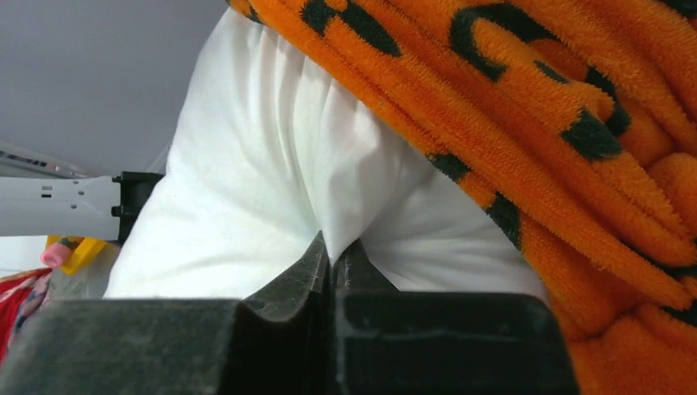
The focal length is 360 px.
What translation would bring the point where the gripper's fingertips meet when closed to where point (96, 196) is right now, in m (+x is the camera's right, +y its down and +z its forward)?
(-0.288, -0.018, 0.252)

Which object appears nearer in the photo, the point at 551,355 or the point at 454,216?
the point at 551,355

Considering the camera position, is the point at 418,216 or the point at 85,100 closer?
the point at 418,216

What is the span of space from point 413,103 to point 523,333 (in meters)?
0.118

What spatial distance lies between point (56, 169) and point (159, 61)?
0.295 m

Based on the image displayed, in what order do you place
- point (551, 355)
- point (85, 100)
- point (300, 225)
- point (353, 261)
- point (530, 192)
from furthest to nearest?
point (85, 100)
point (300, 225)
point (530, 192)
point (353, 261)
point (551, 355)

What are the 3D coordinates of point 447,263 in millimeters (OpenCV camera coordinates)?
(42, 30, 160)

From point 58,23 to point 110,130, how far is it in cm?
20.2

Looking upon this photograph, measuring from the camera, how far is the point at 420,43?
0.469 feet

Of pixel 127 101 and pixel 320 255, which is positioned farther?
pixel 127 101

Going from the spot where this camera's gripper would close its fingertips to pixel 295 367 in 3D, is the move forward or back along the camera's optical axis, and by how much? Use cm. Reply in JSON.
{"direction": "back", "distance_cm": 9.3}

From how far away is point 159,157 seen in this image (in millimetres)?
747

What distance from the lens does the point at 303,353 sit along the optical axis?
0.054 metres

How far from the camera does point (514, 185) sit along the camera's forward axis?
138mm

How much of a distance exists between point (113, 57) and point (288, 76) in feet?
1.841

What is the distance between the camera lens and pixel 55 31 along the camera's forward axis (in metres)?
0.516

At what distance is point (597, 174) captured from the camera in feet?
0.450

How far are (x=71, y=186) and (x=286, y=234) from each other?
0.364 meters

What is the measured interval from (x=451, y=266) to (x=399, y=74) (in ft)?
0.281

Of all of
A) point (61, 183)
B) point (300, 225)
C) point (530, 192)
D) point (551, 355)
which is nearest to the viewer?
point (551, 355)

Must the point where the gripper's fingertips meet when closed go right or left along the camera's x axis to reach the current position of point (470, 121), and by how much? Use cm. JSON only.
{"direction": "right", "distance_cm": 5.0}

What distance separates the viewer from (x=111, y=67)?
582 millimetres

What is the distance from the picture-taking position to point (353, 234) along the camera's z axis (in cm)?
13.7

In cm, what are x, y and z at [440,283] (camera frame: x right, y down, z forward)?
(3.8, 3.9, 15.9)

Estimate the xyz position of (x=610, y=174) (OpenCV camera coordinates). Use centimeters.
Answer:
(9.9, -0.8, 13.7)

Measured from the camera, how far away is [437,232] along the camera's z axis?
0.522 ft

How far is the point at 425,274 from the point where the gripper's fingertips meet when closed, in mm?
42
